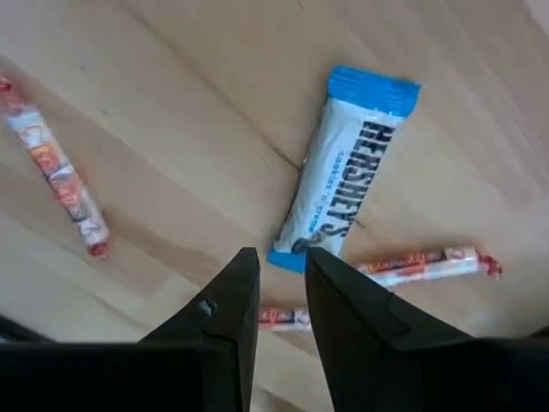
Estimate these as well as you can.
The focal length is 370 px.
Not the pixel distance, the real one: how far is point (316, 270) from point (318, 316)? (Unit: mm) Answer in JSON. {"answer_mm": 12}
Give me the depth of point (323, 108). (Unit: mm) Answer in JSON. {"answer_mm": 142}
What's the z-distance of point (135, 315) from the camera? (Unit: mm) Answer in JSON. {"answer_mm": 205}
